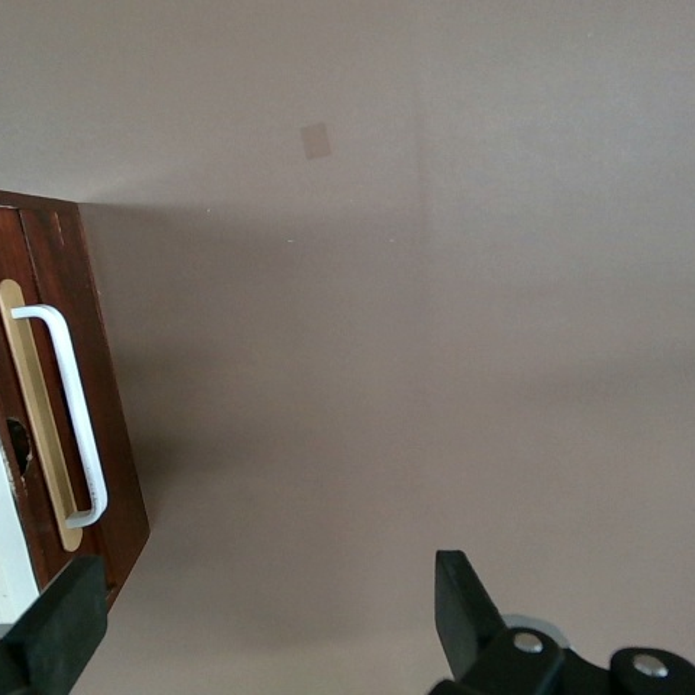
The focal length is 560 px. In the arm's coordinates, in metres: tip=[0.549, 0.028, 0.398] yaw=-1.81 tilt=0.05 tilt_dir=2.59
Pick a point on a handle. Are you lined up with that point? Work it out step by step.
Handle: at (83, 419)
Where the gripper would land: (299, 324)
Gap right in the picture ≈ -0.156 m
Gap up in the picture ≈ -0.044 m
Picture right, in the arm's axes = (cos(yaw), sin(yaw)) = (cos(-1.81), sin(-1.81)) = (-0.237, -0.972)
Picture up, in the arm's axes = (-sin(yaw), cos(yaw)) = (0.972, -0.237)
Move = gap right × picture right + gap up × picture up = -0.156 × (-0.237, -0.972) + (-0.044) × (0.972, -0.237) = (-0.006, 0.162) m
New position = tip + move = (0.549, 0.028) + (-0.006, 0.162) = (0.543, 0.190) m
Length of the move = √((-0.006)² + 0.162²) = 0.162 m
Lined up (within 0.02 m)? 0.162 ≥ 0.02, so no
